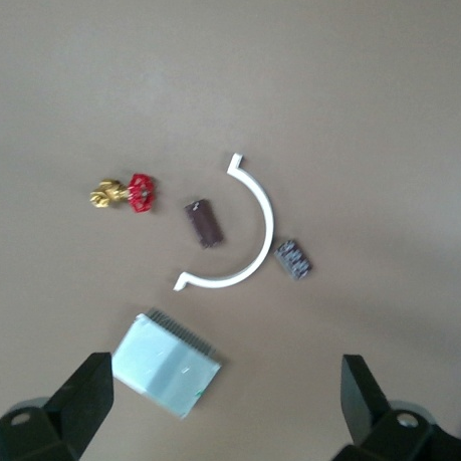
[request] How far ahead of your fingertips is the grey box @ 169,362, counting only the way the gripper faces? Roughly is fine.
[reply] 35 centimetres.
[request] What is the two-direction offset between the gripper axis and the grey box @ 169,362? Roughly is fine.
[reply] Left: 10 centimetres and down: 15 centimetres.
